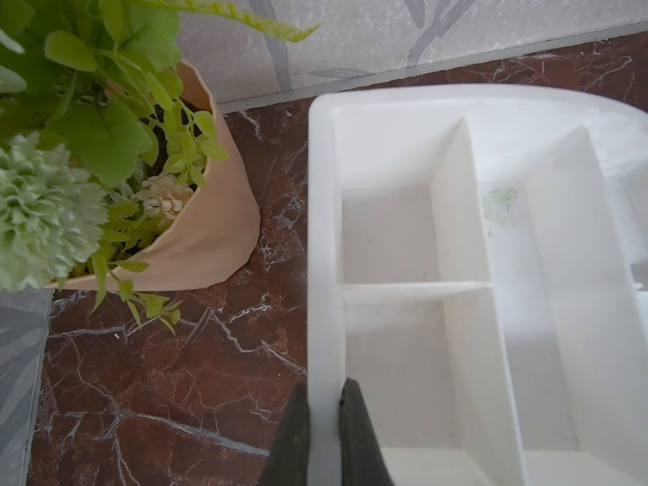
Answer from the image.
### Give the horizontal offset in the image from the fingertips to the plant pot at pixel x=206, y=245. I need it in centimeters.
10.4 to the left

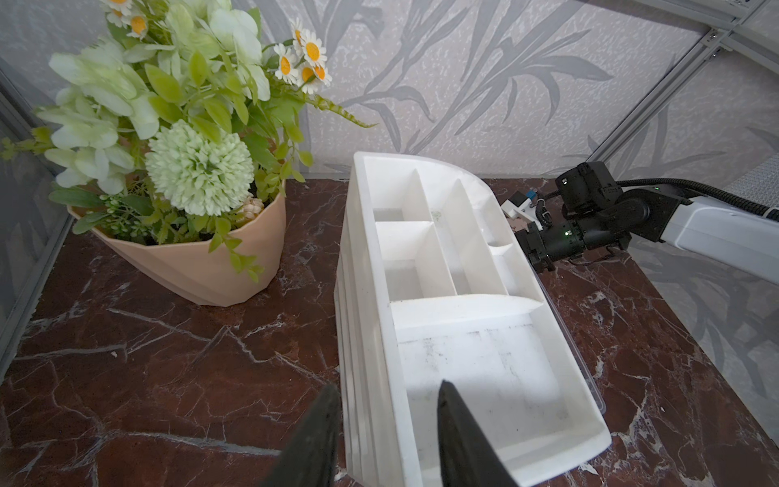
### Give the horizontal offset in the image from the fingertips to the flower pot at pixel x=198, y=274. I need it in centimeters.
20.2 to the left

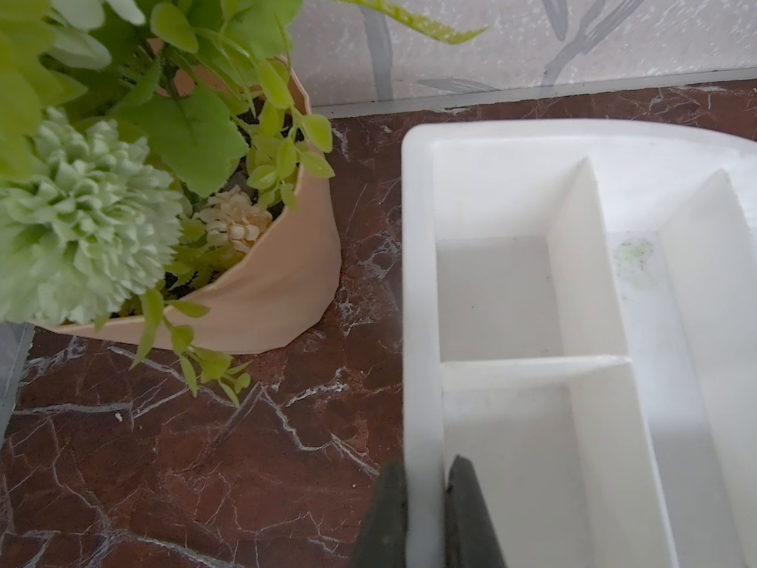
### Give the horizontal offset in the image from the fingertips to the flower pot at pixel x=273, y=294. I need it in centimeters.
9.7 to the left

